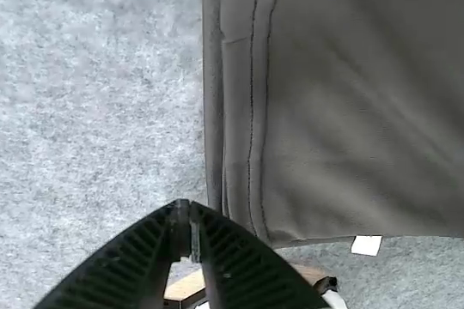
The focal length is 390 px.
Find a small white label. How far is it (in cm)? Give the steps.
Pixel: (366, 245)
Opposite edges: (351, 246), (379, 246)
Size in the image = 379 - 351 = 28 px
Real size ≈ 1.7 cm
Depth = focal length * real size / size in the image = 390 * 1.7 / 28 = 23.7 cm
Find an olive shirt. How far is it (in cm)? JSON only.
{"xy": [350, 95], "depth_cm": 17.1}
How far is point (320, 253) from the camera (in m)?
0.24
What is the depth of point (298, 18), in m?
0.15
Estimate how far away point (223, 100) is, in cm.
16.8
